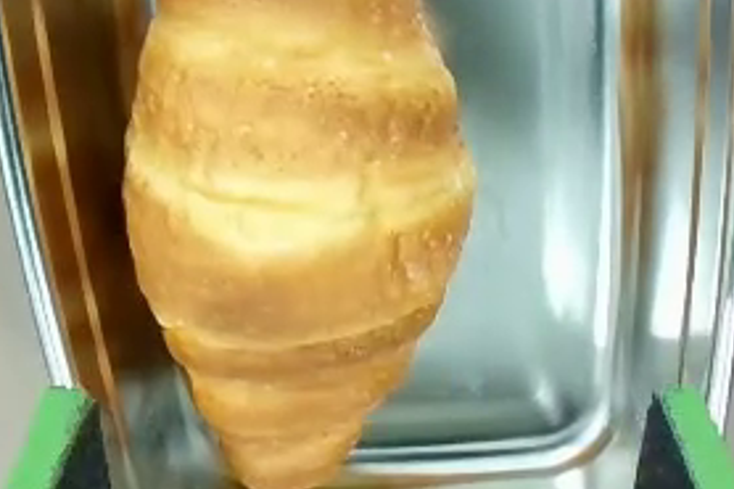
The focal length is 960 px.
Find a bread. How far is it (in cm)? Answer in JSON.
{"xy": [297, 165], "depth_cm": 16.2}
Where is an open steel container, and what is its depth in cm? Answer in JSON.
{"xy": [724, 19], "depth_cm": 15.2}
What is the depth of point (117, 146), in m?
0.187
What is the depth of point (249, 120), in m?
0.162
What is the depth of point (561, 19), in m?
0.200
